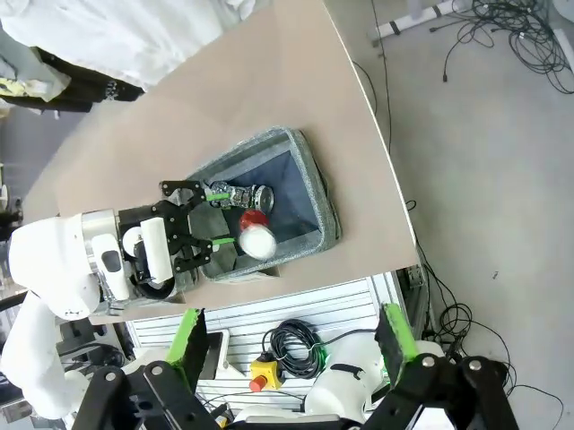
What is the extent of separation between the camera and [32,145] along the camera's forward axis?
9.686 feet

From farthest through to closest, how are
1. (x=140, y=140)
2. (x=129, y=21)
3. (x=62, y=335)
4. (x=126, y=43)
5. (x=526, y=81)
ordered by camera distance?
(x=62, y=335) > (x=526, y=81) > (x=140, y=140) > (x=126, y=43) > (x=129, y=21)

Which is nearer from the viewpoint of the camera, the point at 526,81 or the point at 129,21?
the point at 129,21

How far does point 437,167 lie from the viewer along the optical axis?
127.4 centimetres

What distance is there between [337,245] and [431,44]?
118.0 centimetres

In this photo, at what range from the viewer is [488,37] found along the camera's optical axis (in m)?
1.078

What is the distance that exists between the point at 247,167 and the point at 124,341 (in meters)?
2.029

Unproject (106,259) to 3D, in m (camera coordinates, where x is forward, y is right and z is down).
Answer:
(0.365, -0.229, 0.049)

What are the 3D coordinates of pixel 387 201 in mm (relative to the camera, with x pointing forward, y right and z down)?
(546, 173, -35)

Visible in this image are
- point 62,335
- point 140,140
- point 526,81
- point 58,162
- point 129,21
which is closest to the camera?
point 129,21

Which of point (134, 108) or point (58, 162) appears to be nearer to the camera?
point (134, 108)

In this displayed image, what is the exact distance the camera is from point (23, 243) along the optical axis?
34.2 cm

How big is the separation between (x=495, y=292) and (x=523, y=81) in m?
0.941

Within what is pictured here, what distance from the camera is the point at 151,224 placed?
1.152 feet

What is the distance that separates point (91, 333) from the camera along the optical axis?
2148 millimetres

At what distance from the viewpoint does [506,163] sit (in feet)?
3.711

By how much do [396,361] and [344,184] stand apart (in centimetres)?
48.7

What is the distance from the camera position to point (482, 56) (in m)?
1.112

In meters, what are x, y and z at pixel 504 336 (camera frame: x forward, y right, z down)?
(1.185, 0.996, 0.530)

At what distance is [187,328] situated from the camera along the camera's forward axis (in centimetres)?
12.1

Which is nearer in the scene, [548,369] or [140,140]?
[140,140]

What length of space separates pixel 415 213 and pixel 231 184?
3.097 ft

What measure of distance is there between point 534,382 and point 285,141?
1.618 metres
